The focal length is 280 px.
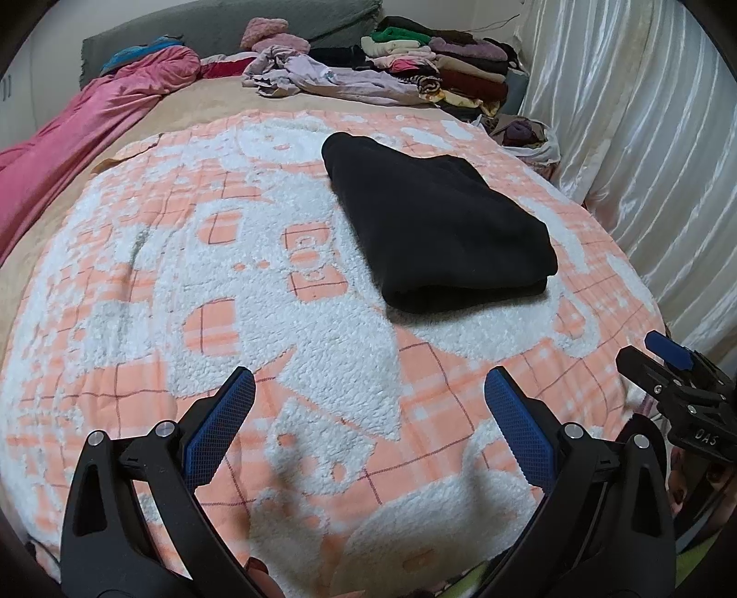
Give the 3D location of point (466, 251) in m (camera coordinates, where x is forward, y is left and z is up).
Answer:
(0.217, -0.079, 0.033)

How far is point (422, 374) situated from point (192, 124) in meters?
0.718

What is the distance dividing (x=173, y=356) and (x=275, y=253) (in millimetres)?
129

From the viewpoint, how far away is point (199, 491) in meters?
0.115

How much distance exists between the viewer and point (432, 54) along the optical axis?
4.038 feet

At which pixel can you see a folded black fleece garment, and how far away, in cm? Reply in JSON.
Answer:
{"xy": [438, 235], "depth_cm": 21.3}

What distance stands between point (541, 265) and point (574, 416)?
5.84 inches

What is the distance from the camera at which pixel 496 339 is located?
0.221m

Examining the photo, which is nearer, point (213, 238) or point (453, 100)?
point (213, 238)

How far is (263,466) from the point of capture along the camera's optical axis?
0.134 meters

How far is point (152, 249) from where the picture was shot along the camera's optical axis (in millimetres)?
223

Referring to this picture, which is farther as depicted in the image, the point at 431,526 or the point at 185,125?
the point at 185,125

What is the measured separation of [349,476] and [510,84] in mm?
2162

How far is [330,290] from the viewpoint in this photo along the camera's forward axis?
0.744 feet

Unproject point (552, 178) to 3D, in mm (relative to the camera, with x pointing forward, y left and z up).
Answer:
(1273, -1059, 654)

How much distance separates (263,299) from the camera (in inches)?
8.32

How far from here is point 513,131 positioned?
4.046 feet

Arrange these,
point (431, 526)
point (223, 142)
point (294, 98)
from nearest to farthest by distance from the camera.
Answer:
point (431, 526), point (223, 142), point (294, 98)

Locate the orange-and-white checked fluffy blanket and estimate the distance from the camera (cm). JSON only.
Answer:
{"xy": [286, 331], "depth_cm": 19.5}
